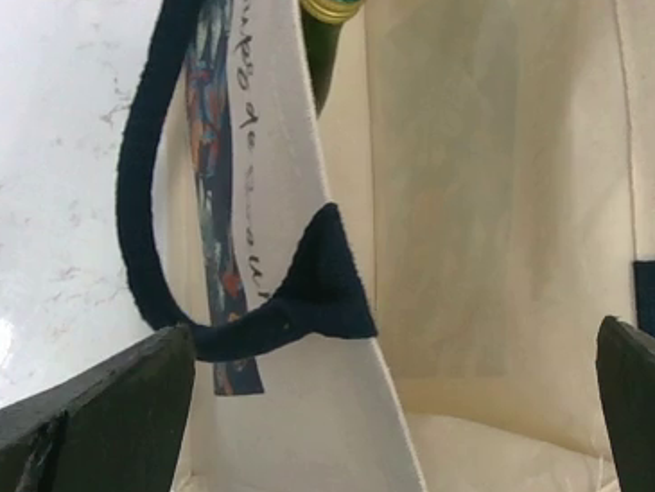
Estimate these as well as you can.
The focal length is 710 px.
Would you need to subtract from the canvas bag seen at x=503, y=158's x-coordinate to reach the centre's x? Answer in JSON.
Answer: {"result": "yes"}
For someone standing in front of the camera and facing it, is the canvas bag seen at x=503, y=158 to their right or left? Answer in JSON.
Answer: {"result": "left"}
